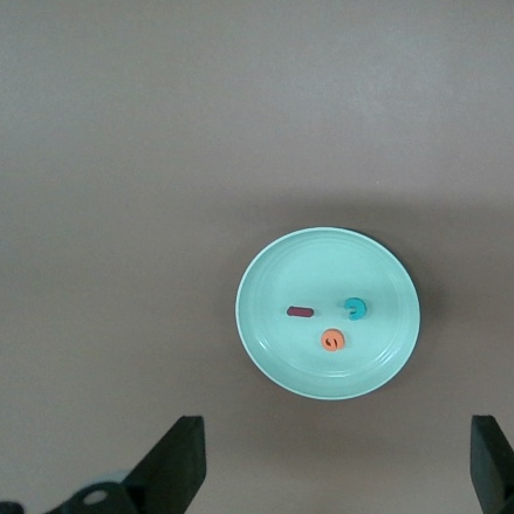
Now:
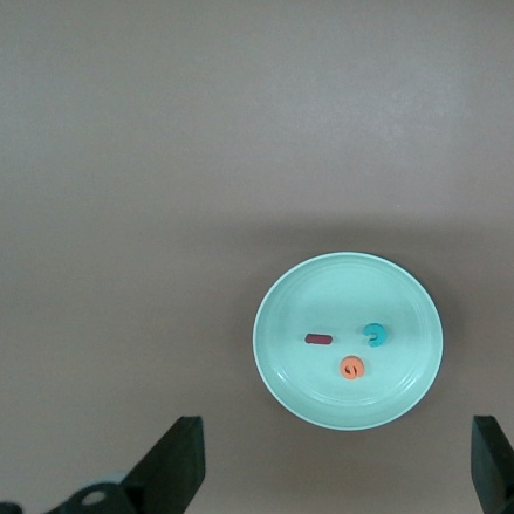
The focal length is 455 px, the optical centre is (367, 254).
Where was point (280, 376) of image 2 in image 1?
[263, 346]
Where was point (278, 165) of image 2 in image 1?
[259, 141]
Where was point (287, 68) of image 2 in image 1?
[267, 43]
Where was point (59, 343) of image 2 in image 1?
[54, 311]
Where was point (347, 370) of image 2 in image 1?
[327, 342]
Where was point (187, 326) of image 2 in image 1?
[175, 297]
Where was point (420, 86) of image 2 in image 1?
[400, 61]
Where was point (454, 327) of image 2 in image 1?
[433, 302]
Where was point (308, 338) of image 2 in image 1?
[290, 311]
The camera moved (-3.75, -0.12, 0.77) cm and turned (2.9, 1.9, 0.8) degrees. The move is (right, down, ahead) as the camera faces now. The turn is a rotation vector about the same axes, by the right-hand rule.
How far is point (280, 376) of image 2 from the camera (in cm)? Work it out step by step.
Match in image 1: (263, 346)
Lens distortion: small
Corrected for the turn = (263, 346) rotated by (-2.9, -1.9, -0.8) degrees = (247, 373)
Shift in x = 247 - 280 = -33 px
Pixels from centre = 247 - 367 = -120 px
Depth = (focal length * move right - pixels from centre * move ahead) / shift = (455 * (-3.75) - (-120) * 0.77) / (-33) = (-1706.25 - (-92.4)) / (-33) = -1613.85 / (-33) = 48.9 cm
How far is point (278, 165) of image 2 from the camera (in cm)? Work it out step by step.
Match in image 1: (259, 141)
Lens distortion: small
Corrected for the turn = (259, 141) rotated by (-2.9, -1.9, -0.8) degrees = (243, 166)
Shift in x = 243 - 278 = -35 px
Pixels from centre = 243 - 367 = -124 px
Depth = (focal length * move right - pixels from centre * move ahead) / shift = (455 * (-3.75) - (-124) * 0.77) / (-35) = (-1706.25 - (-95.48)) / (-35) = -1610.77 / (-35) = 46.0 cm
